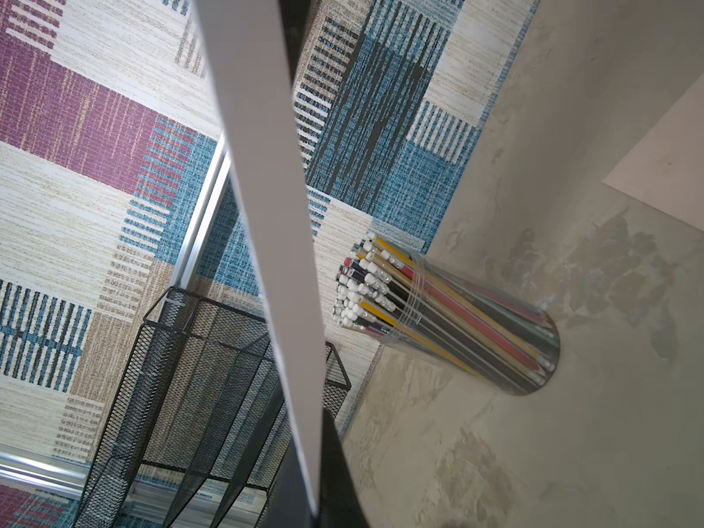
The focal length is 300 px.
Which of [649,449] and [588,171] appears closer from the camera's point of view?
[649,449]

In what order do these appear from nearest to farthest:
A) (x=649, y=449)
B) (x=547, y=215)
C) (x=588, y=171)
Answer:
(x=649, y=449), (x=588, y=171), (x=547, y=215)

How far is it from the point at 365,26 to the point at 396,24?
5.3cm

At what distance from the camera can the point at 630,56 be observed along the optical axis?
0.324m

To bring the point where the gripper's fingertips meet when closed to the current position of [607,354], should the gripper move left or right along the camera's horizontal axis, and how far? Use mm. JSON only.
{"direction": "right", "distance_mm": 202}

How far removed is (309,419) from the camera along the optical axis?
6.4cm

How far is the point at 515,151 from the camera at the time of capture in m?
0.425

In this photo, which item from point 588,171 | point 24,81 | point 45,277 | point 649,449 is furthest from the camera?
point 45,277

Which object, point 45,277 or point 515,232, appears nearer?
point 515,232

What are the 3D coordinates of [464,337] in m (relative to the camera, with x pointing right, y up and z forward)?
(0.090, -0.056, 0.259)

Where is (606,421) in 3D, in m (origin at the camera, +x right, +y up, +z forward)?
(0.177, -0.103, 0.237)

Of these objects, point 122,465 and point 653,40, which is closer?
point 653,40

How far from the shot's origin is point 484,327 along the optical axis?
26.2 centimetres

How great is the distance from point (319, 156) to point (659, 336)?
449 millimetres

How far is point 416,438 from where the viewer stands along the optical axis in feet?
1.309

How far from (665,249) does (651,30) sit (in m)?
0.218

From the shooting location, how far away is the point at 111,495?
407mm

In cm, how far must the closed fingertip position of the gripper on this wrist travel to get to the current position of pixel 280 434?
57.5

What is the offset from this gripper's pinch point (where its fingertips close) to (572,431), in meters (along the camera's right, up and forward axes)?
(0.178, -0.071, 0.158)

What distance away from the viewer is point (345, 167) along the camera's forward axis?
528 mm

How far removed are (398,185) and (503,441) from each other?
390 millimetres

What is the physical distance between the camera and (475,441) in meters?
0.322

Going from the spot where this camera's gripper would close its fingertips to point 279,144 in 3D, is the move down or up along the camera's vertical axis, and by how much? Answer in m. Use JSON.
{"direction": "up", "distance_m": 0.068}

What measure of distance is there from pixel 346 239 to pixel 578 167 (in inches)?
13.07

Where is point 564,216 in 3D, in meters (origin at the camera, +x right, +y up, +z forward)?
(0.210, 0.046, 0.325)

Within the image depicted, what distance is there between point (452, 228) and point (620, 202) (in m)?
0.226

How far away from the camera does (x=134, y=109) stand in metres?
0.420
